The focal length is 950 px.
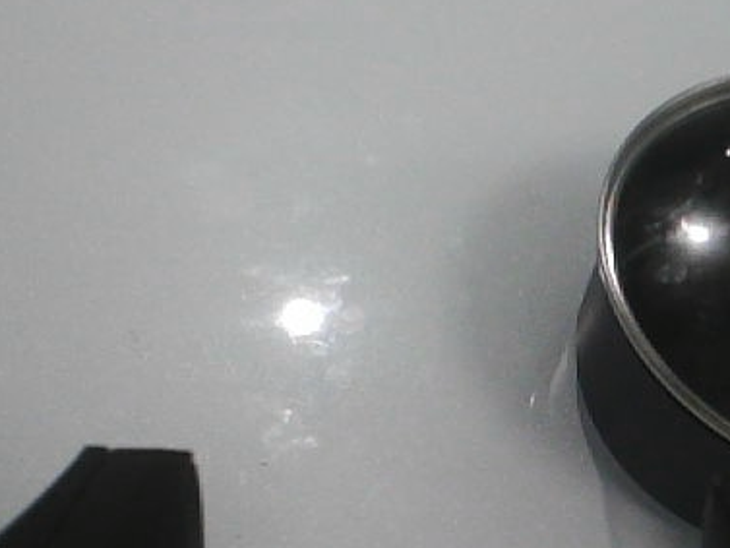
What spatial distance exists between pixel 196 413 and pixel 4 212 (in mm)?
133

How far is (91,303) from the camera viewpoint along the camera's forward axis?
1.359 feet

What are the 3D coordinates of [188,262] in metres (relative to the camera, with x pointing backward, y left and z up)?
(-0.425, 0.076, 0.005)

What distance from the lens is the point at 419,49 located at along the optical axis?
49.3 centimetres

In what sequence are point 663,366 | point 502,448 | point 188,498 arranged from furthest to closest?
point 502,448 > point 663,366 > point 188,498

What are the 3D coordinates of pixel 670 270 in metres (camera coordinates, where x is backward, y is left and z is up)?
(-0.316, -0.104, 0.001)

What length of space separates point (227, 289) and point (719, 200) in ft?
0.68

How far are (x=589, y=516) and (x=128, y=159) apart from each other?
0.858ft

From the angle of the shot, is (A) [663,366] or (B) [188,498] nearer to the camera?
(B) [188,498]

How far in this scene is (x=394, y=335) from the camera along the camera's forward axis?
0.40 m

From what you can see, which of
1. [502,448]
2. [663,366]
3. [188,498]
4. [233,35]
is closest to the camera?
[188,498]

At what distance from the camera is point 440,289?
0.42 meters

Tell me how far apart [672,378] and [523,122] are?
0.20 metres

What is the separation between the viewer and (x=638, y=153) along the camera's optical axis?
346 millimetres

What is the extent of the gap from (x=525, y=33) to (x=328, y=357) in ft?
0.70

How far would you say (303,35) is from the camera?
498mm

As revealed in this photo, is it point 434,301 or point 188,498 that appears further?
point 434,301

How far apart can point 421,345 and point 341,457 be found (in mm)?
59

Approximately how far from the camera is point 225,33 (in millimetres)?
498

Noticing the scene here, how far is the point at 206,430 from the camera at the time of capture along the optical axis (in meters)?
0.38

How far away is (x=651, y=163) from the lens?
344 millimetres

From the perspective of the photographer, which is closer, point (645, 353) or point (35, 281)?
point (645, 353)

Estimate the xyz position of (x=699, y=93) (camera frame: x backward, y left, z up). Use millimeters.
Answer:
(-357, -128, 69)
